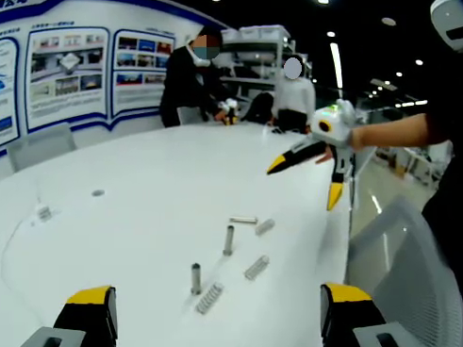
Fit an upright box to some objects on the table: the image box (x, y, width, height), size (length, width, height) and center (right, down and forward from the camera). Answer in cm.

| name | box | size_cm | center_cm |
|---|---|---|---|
| metal pin | [190, 263, 12, 32] | [1.0, 0.8, 5.8] | [-4.5, 14.3, 23.3] |

